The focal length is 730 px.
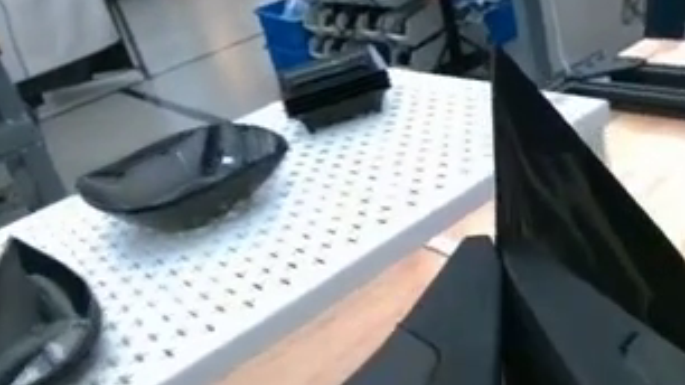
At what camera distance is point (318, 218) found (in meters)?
0.330

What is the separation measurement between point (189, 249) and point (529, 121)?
25.1cm

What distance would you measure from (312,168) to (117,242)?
10.0cm

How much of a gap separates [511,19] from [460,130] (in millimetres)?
2840

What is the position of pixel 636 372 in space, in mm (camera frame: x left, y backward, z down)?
(-26, -63, 16)

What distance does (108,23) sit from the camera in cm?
388.4

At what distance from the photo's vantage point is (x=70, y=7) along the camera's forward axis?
373.7cm

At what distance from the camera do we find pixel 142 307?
11.88 inches

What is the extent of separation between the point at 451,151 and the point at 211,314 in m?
0.140

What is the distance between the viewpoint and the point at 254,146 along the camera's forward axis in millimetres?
363

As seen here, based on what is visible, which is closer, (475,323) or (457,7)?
(475,323)

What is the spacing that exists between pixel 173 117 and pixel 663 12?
7.260ft

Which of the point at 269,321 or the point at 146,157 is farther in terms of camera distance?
the point at 146,157

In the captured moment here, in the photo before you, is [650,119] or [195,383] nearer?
[195,383]

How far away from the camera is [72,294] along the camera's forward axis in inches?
11.57

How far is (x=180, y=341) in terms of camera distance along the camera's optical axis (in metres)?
0.271

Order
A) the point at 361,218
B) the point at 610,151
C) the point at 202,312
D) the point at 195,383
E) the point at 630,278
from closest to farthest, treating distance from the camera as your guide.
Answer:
the point at 630,278 → the point at 195,383 → the point at 202,312 → the point at 361,218 → the point at 610,151

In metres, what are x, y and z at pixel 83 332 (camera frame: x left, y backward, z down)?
(0.091, -0.276, 0.050)

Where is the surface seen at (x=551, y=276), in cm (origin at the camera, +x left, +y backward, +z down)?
(-2.6, -8.7, 1.0)

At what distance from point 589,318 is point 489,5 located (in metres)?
3.106

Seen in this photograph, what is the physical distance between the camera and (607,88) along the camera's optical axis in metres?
0.693

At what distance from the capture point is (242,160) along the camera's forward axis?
1.165ft

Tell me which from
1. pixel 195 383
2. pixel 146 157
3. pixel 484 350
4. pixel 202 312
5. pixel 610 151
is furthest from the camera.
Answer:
pixel 610 151
